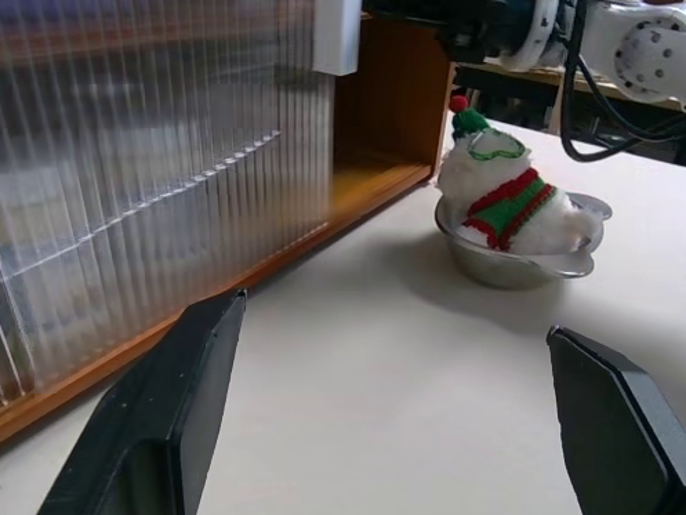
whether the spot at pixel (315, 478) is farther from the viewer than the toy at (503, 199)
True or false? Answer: false
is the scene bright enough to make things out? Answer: yes, well lit
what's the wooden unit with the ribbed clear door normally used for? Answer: storing things
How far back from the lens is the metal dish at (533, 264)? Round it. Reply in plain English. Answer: Roughly 14 in.
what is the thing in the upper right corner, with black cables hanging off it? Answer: It looks like part of a white and black robot arm.
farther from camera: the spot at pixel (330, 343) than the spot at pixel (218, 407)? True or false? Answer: true
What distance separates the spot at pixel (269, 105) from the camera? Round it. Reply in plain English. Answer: 12 in from the camera.
